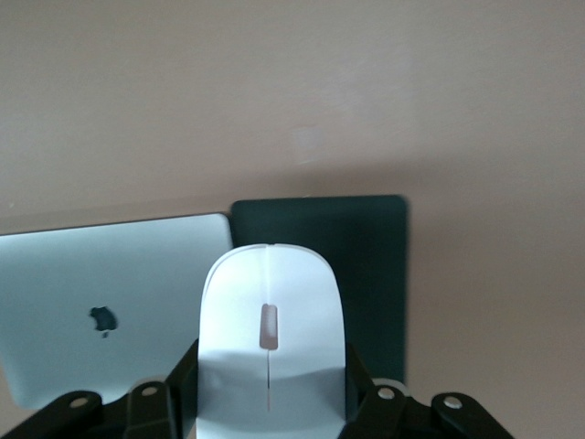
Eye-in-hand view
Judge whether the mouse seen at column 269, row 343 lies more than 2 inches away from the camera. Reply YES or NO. YES
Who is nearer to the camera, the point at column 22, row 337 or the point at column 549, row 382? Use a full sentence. Comparing the point at column 22, row 337 and the point at column 549, row 382, the smaller distance from the camera belongs to the point at column 549, row 382.
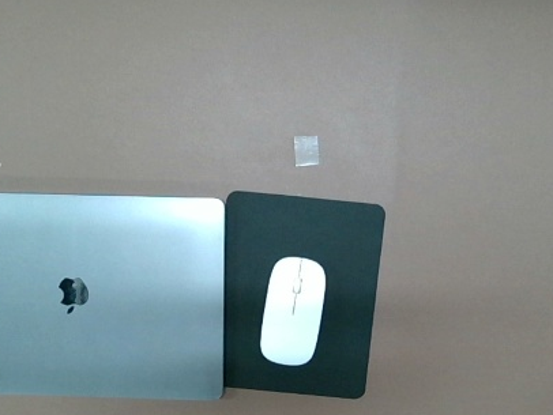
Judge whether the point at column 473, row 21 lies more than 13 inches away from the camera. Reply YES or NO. YES
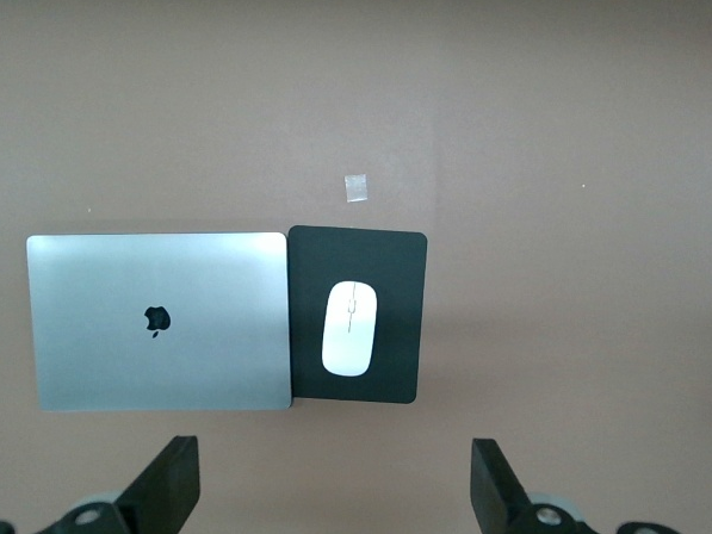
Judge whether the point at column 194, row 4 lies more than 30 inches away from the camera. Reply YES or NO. NO
